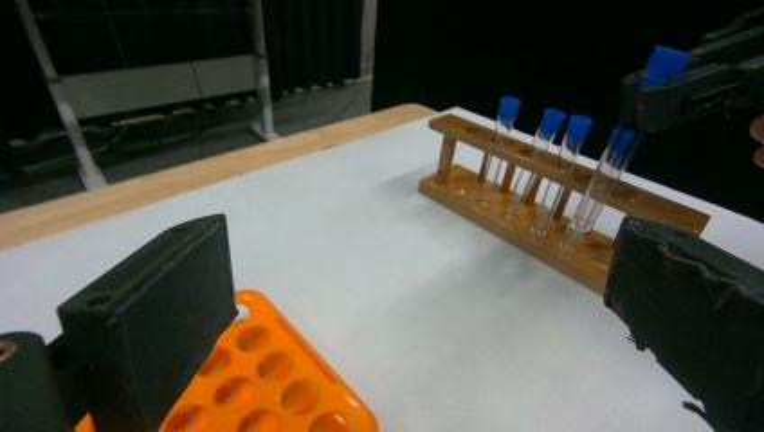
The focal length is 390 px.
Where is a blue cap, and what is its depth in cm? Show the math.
Pixel: (667, 62)
Opposite edges: (647, 61), (675, 75)
Apparent size = sqrt((675 - 647)**2 + (75 - 61)**2) = 31 px
True size ~ 1.6 cm
Distance from the camera = focal length * true size / apparent size = 390 * 1.6 / 31 = 20.1 cm
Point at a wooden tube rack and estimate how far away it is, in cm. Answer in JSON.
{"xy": [453, 186], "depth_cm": 42.9}
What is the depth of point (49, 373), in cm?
5.0
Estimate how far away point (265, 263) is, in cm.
32.9
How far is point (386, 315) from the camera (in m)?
0.293
